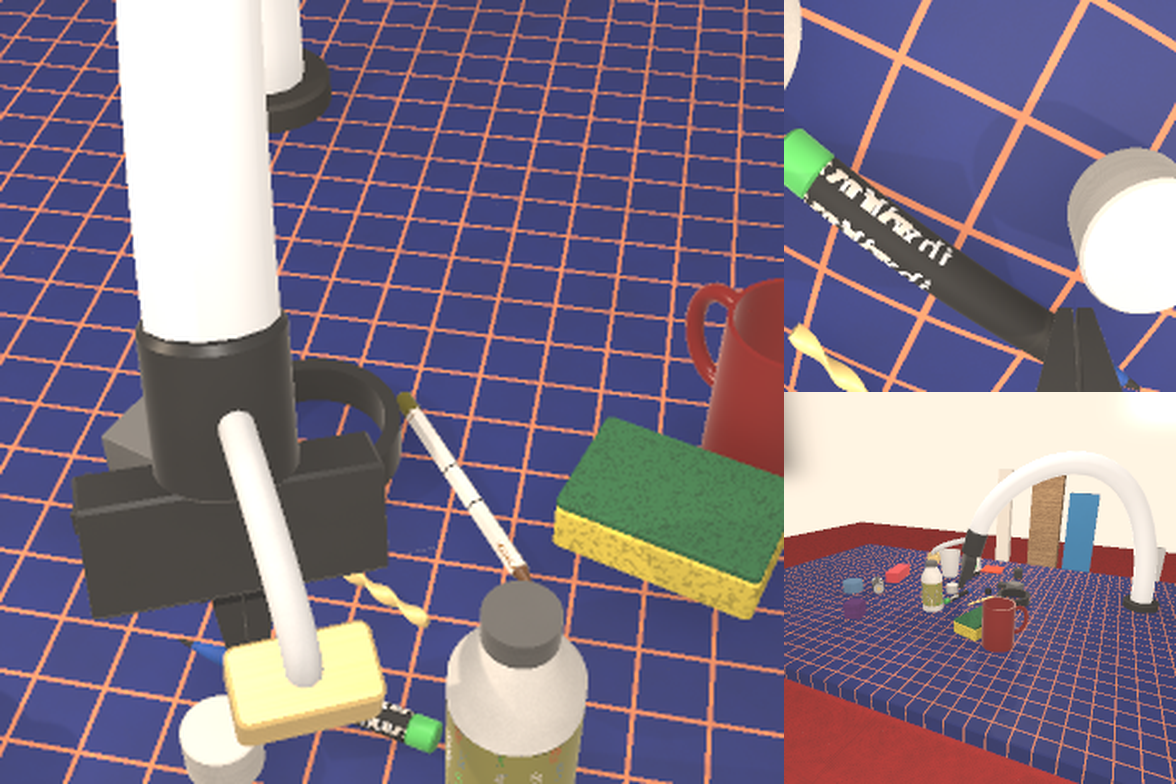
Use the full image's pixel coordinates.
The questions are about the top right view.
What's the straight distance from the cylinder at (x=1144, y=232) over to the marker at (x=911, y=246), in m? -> Roughly 0.054 m
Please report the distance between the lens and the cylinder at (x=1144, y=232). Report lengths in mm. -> Roughly 84 mm
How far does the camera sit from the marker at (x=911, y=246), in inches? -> Roughly 4.0 in
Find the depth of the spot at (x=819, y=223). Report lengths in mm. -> Roughly 117 mm
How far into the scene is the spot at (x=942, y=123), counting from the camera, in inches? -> Roughly 4.1 in
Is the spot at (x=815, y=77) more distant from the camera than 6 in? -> No
